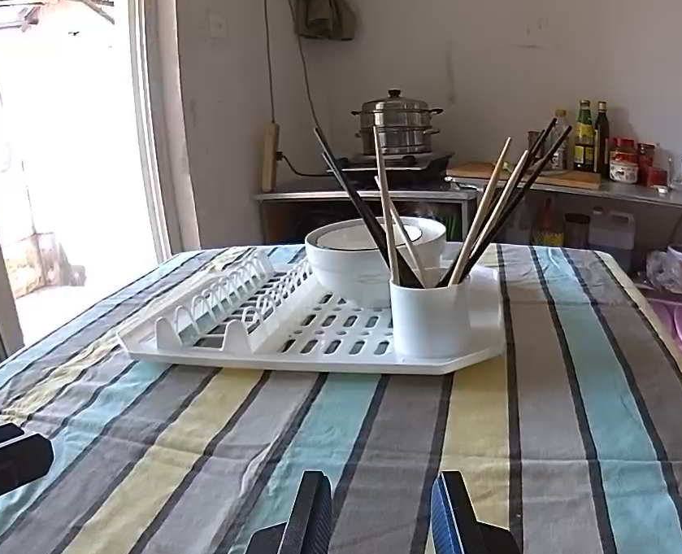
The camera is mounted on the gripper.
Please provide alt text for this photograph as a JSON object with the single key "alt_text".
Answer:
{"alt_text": "A white dish rack holding bowls and a container of utensils on a table, with a cooking area along the wall behind it."}
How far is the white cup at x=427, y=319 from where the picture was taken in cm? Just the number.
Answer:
40
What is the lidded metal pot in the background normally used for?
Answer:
It is normally used for cooking or steaming food.
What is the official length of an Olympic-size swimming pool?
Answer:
50 metres
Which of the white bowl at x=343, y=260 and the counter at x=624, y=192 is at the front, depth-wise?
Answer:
white bowl
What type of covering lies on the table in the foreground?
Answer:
A striped tablecloth
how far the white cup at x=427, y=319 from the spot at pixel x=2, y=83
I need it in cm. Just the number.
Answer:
315
